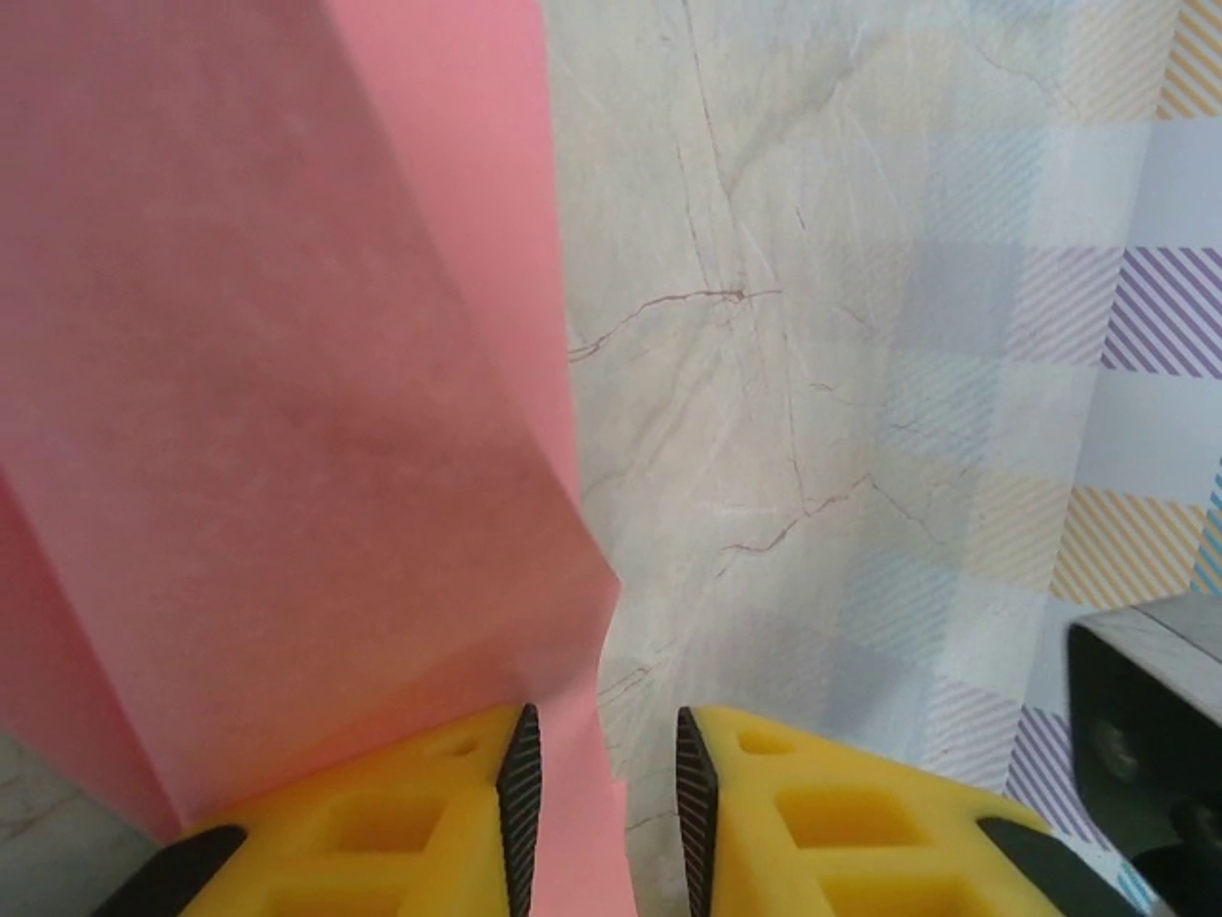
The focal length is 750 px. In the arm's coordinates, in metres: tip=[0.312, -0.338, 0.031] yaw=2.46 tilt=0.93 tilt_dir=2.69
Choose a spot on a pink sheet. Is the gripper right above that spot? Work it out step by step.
Pink sheet: at (294, 545)
Spot straight below the gripper: (536, 711)
Offset right in the image ~ -0.030 m
Offset up in the image ~ 0.032 m
Image right, in the arm's axes = (cos(yaw), sin(yaw)) = (cos(2.46), sin(2.46)) = (-0.777, 0.630)
Image up, in the arm's axes = (-sin(yaw), cos(yaw)) = (-0.630, -0.777)
Move = offset right * image right + offset up * image up = -0.030 * (-0.777, 0.630) + 0.032 * (-0.630, -0.777) = (0.003, -0.044) m
New position = tip + move = (0.312, -0.338) + (0.003, -0.044) = (0.315, -0.382) m
Length of the move = sqrt(0.003**2 + (-0.044)**2) = 0.044 m
Lined up (within 0.02 m)? 0.044 >= 0.02, so no
